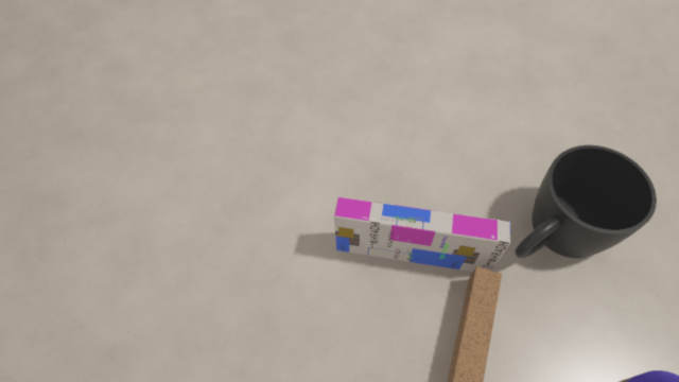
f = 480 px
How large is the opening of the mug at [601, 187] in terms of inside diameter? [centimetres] 8.0
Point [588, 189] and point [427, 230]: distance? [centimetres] 18.7
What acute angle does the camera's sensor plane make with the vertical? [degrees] 60
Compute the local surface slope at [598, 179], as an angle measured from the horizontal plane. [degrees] 83
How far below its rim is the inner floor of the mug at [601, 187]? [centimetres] 6.8
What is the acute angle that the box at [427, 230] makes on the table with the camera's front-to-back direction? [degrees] 77
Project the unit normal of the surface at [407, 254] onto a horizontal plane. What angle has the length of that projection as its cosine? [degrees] 0
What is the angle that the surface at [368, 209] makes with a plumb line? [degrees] 90
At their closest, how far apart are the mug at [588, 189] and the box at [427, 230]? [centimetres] 1.3
